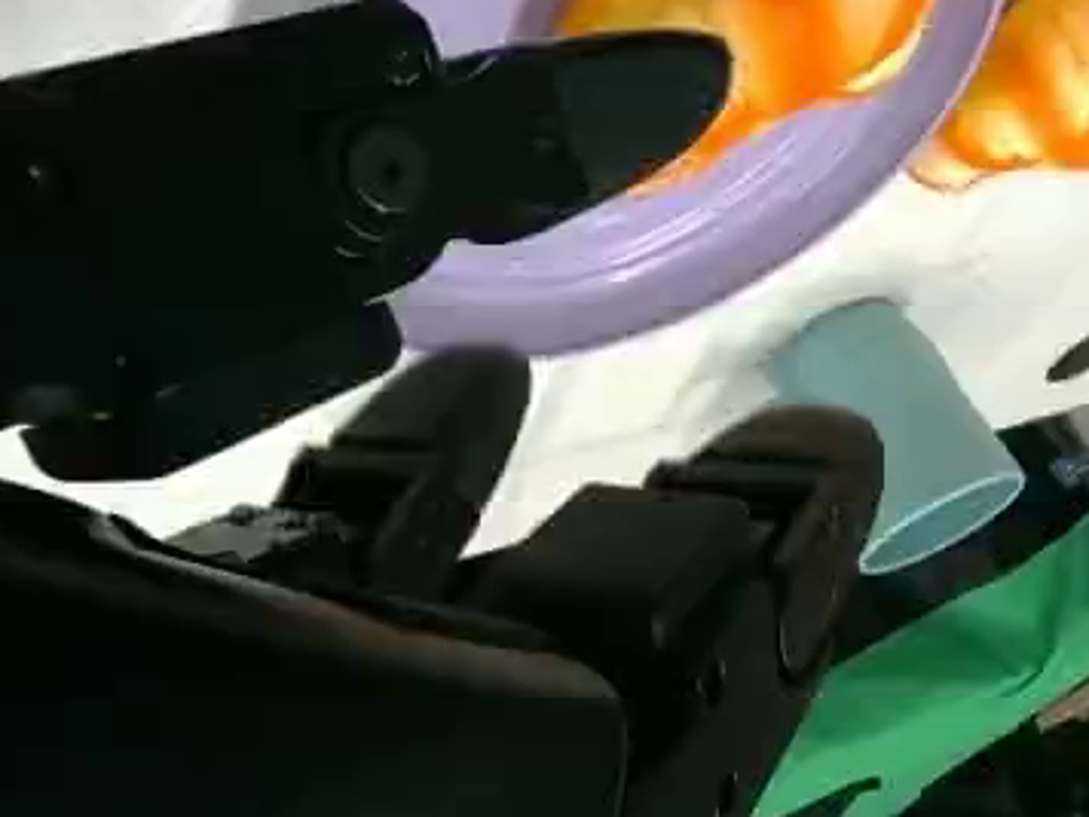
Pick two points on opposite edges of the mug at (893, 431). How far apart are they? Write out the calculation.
Actual span: about 10.8 cm
Edges: (830, 313), (953, 542)
Apparent span = sqrt((953 - 830)^2 + (542 - 313)^2) = 260 px
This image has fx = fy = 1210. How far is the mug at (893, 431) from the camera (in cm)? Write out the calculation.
Distance from the camera = focal length * actual span / apparent span = 1210 * 10.8 / 260 = 50.3 cm
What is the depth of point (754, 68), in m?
0.268
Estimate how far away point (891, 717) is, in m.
1.008
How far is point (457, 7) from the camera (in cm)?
26.4
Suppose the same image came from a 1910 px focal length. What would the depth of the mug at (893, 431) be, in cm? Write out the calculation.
Distance from the camera = focal length * actual span / apparent span = 1910 * 10.8 / 260 = 79.3 cm
